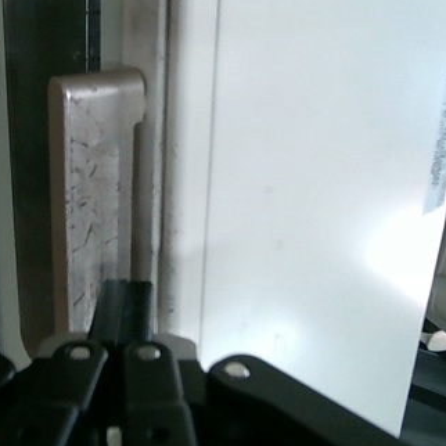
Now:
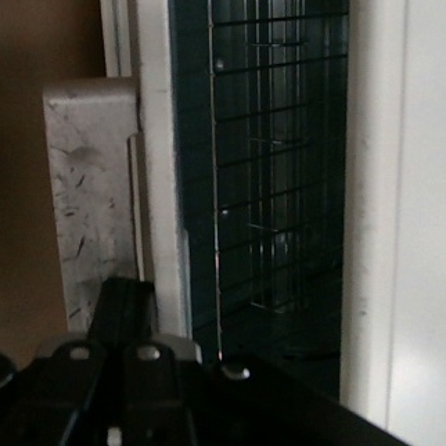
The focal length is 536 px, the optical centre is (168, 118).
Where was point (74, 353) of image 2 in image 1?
on the gripper
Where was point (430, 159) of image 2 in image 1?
[242, 168]
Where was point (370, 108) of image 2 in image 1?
[179, 119]
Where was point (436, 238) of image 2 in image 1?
[248, 240]
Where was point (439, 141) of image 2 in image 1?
[252, 151]
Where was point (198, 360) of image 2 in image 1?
on the gripper
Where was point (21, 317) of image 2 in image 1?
out of view
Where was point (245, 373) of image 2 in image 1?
on the gripper
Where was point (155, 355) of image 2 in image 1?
on the gripper
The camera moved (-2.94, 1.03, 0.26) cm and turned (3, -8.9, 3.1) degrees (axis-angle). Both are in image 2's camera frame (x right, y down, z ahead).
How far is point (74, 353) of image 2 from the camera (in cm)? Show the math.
Same point in image 1: it moves with the camera, so can't triangulate
Depth ≈ 10.6 cm
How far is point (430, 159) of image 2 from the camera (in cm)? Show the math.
Same point in image 1: (242, 168)
Lens distortion: small
With the camera's turn undone = (242, 168) rotated by (-3, 8.9, -3.1) degrees = (334, 192)
Disparity in x = 334 − 430 = -96 px
Pixels from centre = 334 − 168 = 166 px
Depth = (focal length × move right − pixels from centre × move ahead) / disparity = (536 × (-2.94) − 166 × 0.26) / (-96) = (-1575.84 − 43.16) / (-96) = -1619 / (-96) = 16.9 cm
